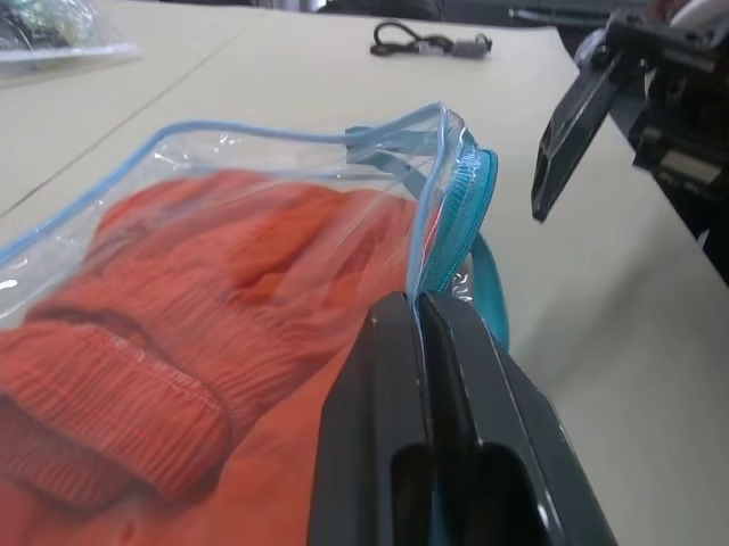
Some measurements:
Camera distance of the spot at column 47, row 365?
11.9 centimetres
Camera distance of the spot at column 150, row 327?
12.9 centimetres
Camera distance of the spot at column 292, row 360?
12.2 centimetres
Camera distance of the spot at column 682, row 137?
16.3 centimetres
